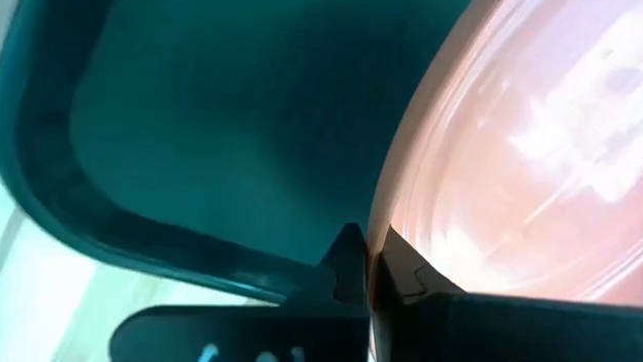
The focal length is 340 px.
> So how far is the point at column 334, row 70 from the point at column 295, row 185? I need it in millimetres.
72 mm
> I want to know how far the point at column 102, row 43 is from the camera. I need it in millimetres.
152 mm
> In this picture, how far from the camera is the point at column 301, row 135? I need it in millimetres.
199 mm
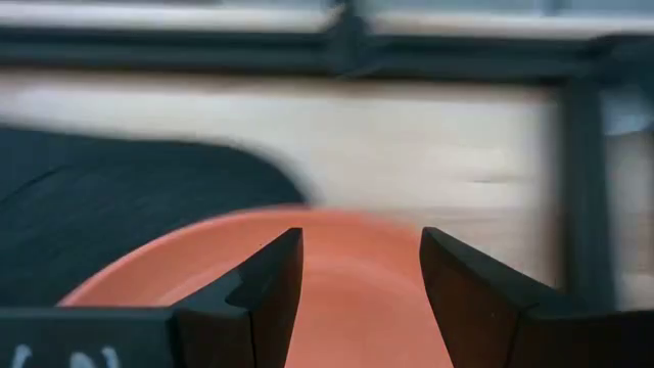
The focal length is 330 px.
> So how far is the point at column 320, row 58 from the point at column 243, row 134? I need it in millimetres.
63 mm
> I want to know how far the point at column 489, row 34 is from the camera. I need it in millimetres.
190 mm
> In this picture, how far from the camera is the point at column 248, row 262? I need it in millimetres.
77 mm
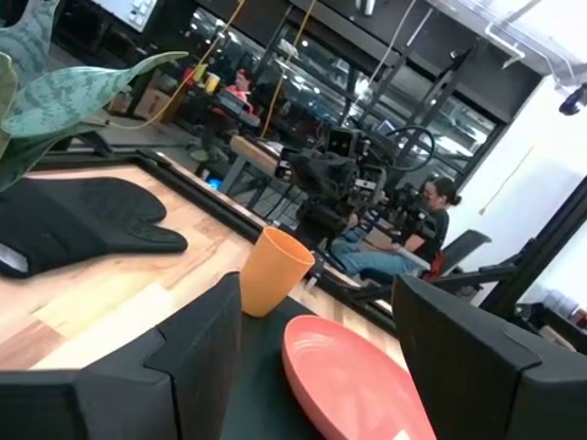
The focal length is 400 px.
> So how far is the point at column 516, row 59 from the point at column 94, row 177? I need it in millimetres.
5003 mm
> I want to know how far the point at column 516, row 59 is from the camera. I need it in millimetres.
4409 mm
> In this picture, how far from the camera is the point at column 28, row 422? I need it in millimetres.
36 mm
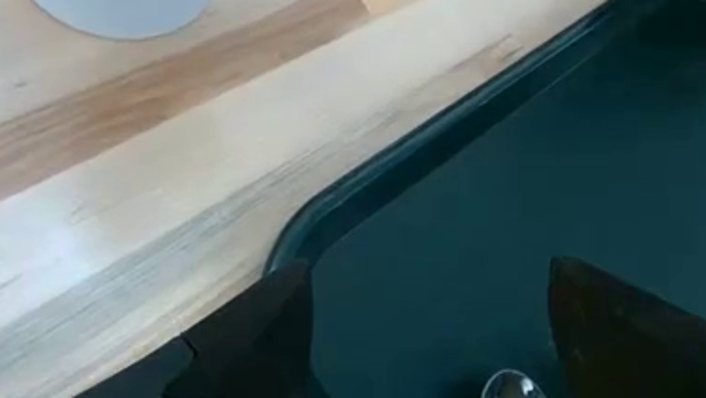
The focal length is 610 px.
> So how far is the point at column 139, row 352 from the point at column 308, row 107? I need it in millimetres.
136 mm
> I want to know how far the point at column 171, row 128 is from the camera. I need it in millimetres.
276 mm
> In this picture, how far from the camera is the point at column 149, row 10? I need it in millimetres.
261 mm
